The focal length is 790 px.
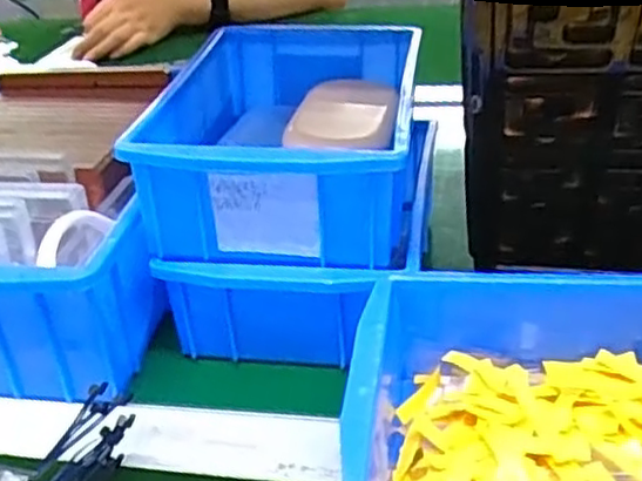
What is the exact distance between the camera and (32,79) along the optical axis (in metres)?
0.580

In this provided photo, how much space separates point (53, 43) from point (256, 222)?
690 mm

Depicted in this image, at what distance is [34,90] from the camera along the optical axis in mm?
581

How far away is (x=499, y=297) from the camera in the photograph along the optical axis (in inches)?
13.93

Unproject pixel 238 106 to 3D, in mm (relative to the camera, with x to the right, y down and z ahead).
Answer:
(-55, -90, 525)

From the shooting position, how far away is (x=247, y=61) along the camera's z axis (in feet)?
1.689

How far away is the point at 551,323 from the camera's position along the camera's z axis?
35.4cm

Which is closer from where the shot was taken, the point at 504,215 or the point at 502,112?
the point at 502,112

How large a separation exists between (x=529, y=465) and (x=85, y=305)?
19.9 centimetres

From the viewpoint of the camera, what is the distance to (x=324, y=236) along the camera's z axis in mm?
362

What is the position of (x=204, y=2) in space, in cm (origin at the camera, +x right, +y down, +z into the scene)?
(-14.0, -28.6, 94.2)

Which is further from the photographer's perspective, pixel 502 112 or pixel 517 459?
pixel 502 112

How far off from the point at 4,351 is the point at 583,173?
29.3cm

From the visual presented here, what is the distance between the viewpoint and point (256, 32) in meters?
0.508

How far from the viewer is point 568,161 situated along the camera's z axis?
1.224 feet

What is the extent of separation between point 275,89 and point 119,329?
0.690 feet

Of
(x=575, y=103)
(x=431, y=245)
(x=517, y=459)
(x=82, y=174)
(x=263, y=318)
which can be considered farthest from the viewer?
(x=431, y=245)

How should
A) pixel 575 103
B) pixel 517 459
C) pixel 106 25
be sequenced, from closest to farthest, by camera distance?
pixel 517 459, pixel 575 103, pixel 106 25

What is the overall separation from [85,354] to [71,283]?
4.4 cm

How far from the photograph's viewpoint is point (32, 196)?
417 millimetres

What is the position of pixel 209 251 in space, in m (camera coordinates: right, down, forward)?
(-0.054, 0.005, 0.376)

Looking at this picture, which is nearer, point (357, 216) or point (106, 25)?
point (357, 216)

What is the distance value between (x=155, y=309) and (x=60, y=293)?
0.087 m
